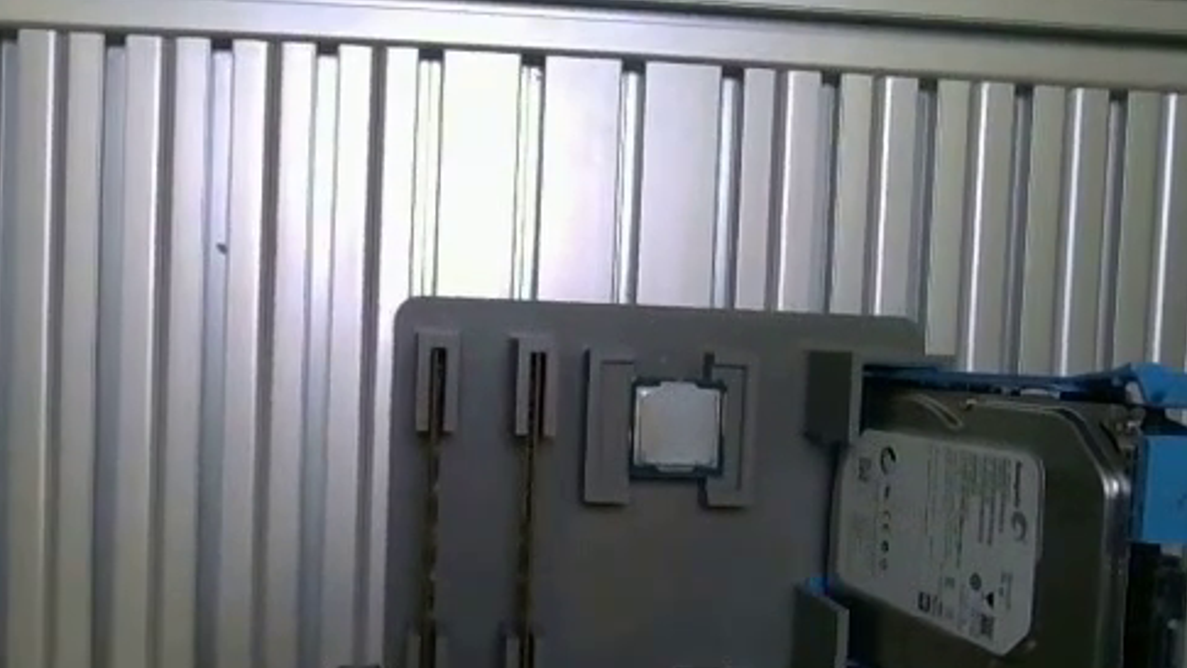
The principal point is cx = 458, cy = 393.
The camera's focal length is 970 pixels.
(1) Camera-frame coordinates of the silver chip (x right, y down, z forward), in centimetres?
Solution: (7.9, 1.3, 36.0)
(2) Relative to the camera, what is the 3D location of the ram? Give three values in centimetres along the axes x right, y down, z forward.
Solution: (2.7, 5.3, 36.5)
(3) Identify the hard drive and give its position relative to the camera as x, y, z in centimetres, using the axes x right, y down, z forward.
Solution: (15.2, 4.9, 28.4)
